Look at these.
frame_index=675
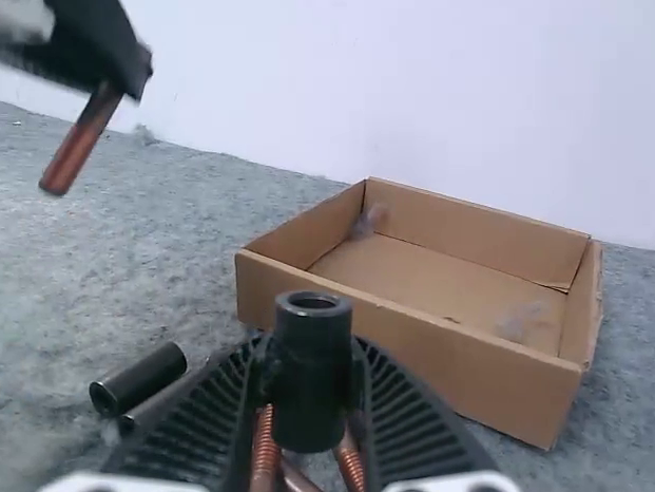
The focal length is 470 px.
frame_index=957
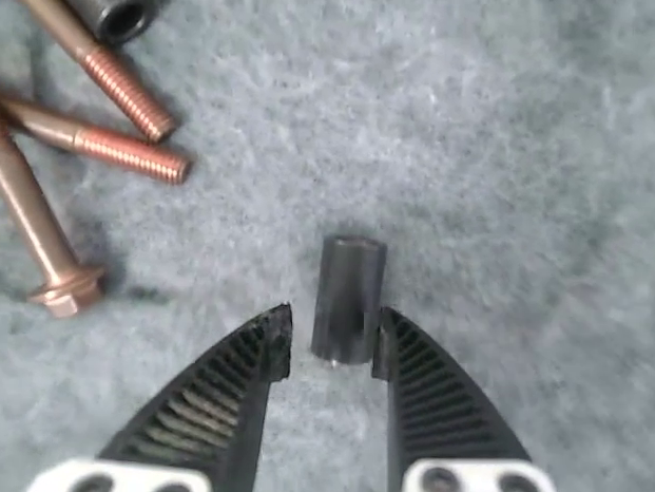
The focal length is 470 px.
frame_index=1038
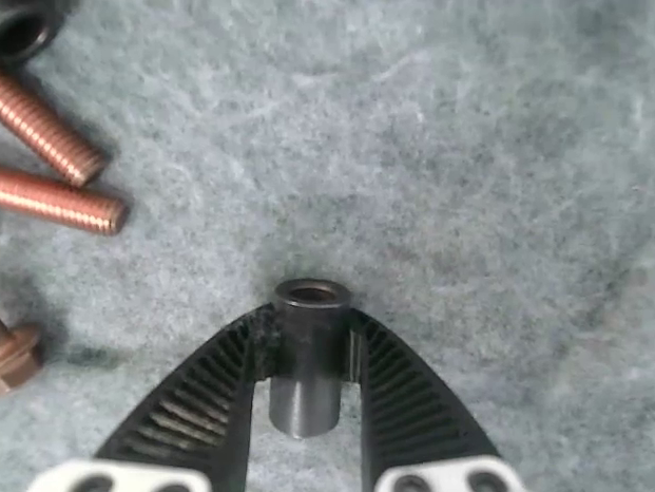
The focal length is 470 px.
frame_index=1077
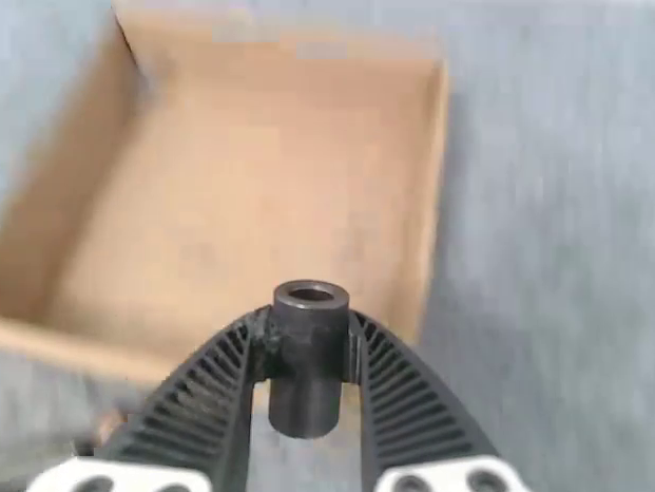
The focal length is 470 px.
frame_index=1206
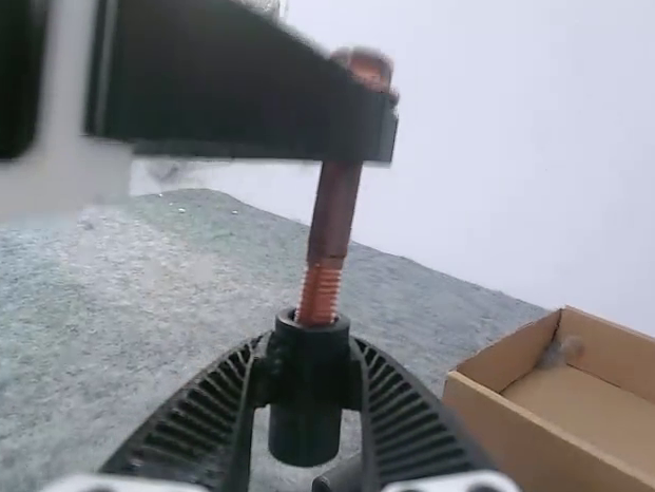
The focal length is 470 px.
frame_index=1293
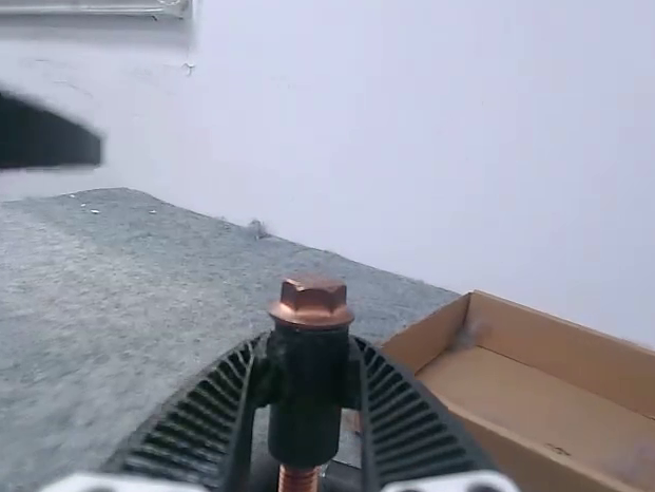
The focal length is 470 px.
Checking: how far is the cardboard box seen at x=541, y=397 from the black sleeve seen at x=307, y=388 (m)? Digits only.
0.253
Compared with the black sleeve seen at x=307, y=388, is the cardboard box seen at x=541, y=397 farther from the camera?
yes
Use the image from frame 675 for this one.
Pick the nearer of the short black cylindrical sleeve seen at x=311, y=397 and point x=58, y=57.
short black cylindrical sleeve seen at x=311, y=397
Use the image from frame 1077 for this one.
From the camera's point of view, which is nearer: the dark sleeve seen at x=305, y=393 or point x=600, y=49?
dark sleeve seen at x=305, y=393
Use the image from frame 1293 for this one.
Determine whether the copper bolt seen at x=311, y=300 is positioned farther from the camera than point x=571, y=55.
no
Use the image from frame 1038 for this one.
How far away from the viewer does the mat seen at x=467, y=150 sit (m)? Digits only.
0.112
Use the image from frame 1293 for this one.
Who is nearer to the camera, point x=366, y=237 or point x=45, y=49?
point x=366, y=237
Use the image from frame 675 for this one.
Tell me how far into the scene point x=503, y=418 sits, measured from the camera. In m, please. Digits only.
0.196
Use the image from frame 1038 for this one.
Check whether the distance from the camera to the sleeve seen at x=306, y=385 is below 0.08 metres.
no
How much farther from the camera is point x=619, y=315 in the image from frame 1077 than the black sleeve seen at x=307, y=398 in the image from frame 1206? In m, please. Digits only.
0.105
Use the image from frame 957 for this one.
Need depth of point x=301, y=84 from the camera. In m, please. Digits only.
0.140
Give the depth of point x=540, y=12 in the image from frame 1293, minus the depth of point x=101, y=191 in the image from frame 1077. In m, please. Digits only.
0.140
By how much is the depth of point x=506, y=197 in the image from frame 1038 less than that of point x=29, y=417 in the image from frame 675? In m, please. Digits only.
0.072
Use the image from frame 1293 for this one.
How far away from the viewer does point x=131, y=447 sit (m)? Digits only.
0.080
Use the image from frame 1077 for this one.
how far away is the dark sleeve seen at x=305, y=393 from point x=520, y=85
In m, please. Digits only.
0.250
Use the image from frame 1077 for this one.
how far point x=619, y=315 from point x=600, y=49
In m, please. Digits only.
0.184
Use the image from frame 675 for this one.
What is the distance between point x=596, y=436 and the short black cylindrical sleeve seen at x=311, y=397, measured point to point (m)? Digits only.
0.162
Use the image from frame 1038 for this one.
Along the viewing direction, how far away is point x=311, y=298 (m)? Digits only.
0.111
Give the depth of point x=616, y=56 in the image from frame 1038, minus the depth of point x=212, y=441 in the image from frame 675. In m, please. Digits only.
0.021
